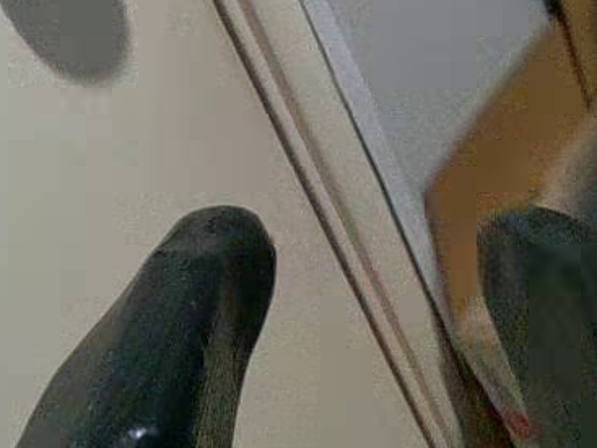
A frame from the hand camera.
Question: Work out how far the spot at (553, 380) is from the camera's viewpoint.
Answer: Roughly 8.1 cm from the viewpoint.

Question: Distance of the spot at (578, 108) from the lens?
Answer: Somewhere near 61.0 cm.

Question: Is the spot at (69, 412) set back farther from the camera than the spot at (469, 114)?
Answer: no

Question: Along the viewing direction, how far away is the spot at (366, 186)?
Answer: Maybe 41.7 cm.

